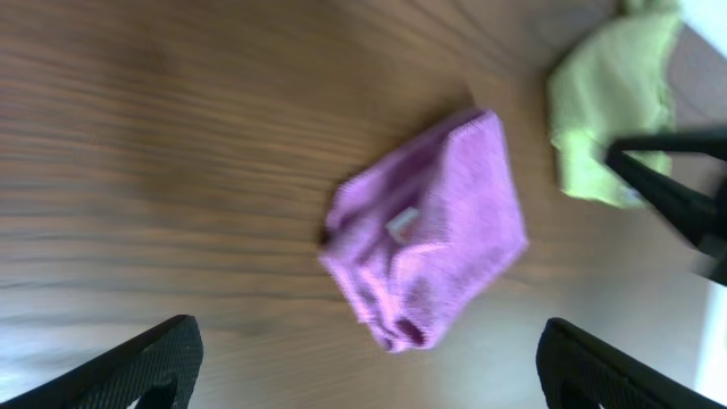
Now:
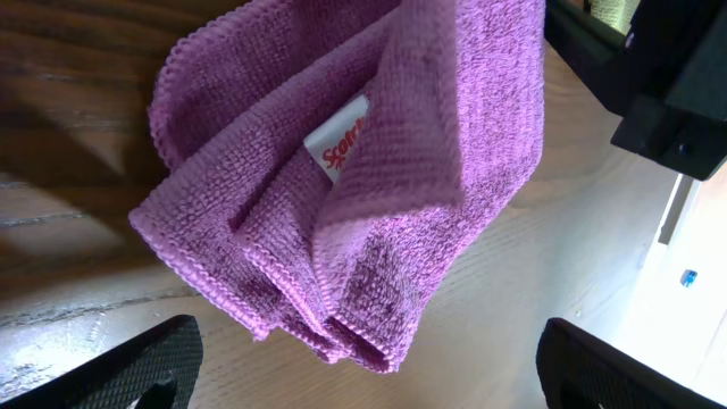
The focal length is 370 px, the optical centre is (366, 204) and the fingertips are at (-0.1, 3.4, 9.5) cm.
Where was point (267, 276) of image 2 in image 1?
[370, 286]
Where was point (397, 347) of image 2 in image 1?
[431, 331]
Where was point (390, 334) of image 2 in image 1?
[427, 323]
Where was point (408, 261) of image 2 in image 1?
[437, 292]
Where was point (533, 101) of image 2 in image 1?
[509, 210]
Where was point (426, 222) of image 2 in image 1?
[447, 272]
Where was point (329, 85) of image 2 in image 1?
[399, 204]
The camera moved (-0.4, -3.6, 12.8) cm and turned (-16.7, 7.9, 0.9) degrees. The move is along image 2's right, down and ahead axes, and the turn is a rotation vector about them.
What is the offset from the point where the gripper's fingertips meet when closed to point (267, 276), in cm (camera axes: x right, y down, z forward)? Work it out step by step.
In image 1: (370, 286)
Lens distortion: small
With the camera's turn undone = (370, 286) rotated by (16.7, -7.9, -0.9) degrees = (319, 177)
Disparity in y = 177 − 276 = -99 px
Pixels from centre = 177 − 204 = -27 px
Depth = (focal length × move down − pixels from centre × move ahead) / disparity = (370 × (-3.6) − (-27) × 12.8) / (-99) = (-1332 − (-345.6)) / (-99) = -986.4 / (-99) = 10.0 cm
Right of the camera = (x − centre x) × depth / focal length = (267 − 366) × 10.0 / 370 = -2.7 cm
Down from the camera = (y − centre y) × depth / focal length = (276 − 204) × 10.0 / 370 = 1.9 cm
Offset = (right, down, depth) − fingertips = (-2.7, 1.9, 10.0) − (-0.1, 3.4, 9.5) = (-2.6, -1.5, 0.5) cm
Between the fingers? maybe
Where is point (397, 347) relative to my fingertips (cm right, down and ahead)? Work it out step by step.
In image 1: (431, 331)
Lens distortion: small
With the camera's turn undone = (431, 331) rotated by (16.7, -7.9, -0.9) degrees = (378, 217)
Disparity in y = 217 − 347 = -130 px
Pixels from centre = 217 − 204 = 13 px
Depth = (focal length × move down − pixels from centre × move ahead) / disparity = (370 × (-3.6) − 13 × 12.8) / (-130) = (-1332 − 166.4) / (-130) = -1498.4 / (-130) = 11.5 cm
Right of the camera = (x − centre x) × depth / focal length = (397 − 366) × 11.5 / 370 = 1.0 cm
Down from the camera = (y − centre y) × depth / focal length = (347 − 204) × 11.5 / 370 = 4.4 cm
Offset = (right, down, depth) − fingertips = (1.0, 4.4, 11.5) − (-0.1, 3.4, 9.5) = (1.1, 1.0, 2.0) cm
Between the fingers? no
